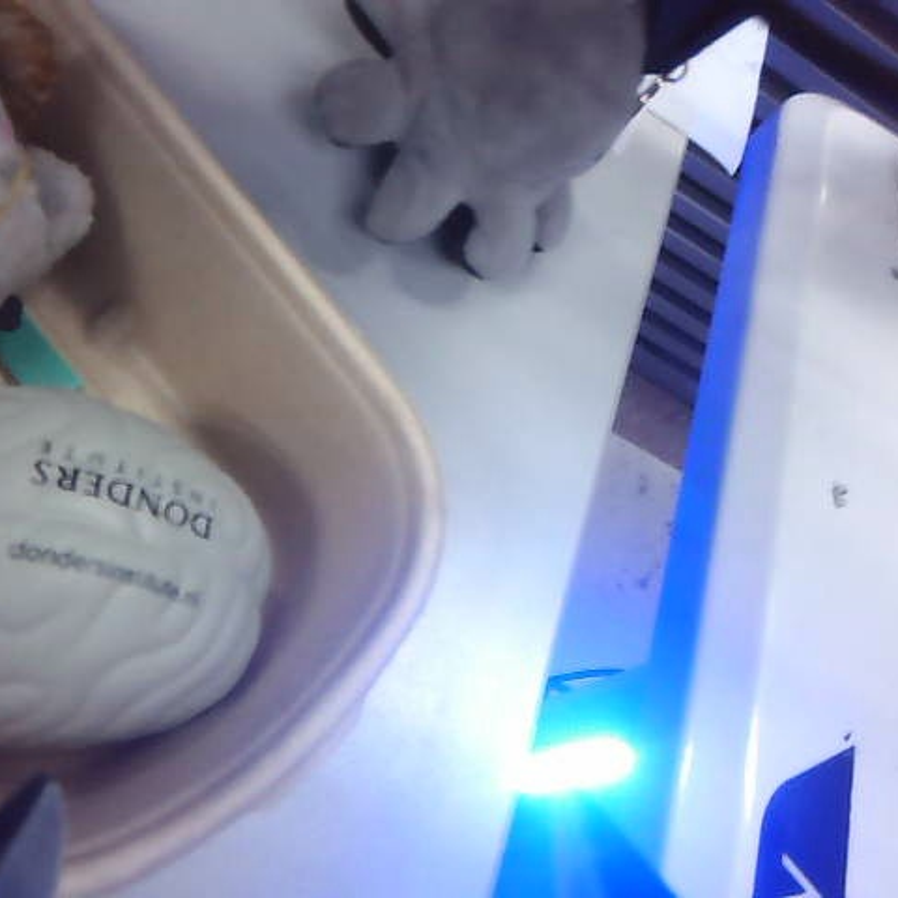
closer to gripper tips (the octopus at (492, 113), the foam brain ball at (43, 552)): foam brain ball
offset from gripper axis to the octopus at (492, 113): right 3.3 cm, up 5.1 cm
